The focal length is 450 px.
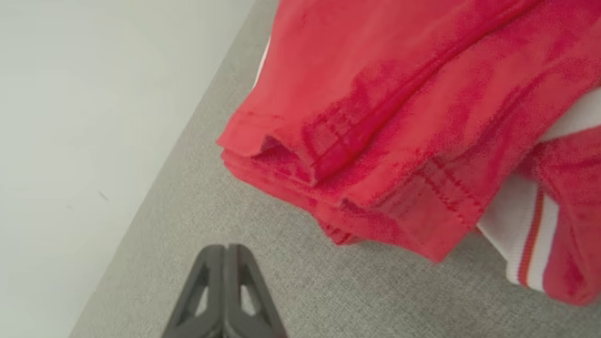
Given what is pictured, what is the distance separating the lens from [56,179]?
0.533 m

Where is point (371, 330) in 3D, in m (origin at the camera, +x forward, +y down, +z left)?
(0.230, 0.083, -0.036)

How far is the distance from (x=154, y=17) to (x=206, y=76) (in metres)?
0.091

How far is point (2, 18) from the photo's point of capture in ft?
1.459

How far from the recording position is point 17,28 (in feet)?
1.488

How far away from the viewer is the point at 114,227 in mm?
591

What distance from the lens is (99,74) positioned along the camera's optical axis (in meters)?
0.507

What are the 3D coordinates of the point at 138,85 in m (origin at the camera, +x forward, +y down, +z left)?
(0.531, -0.102, 0.196)

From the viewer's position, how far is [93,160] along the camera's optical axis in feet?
1.784

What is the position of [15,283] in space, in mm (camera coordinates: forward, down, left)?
(565, 159, 397)

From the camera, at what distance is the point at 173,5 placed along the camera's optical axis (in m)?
0.513

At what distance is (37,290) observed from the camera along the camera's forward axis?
0.582 meters

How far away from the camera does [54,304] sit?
0.602 metres
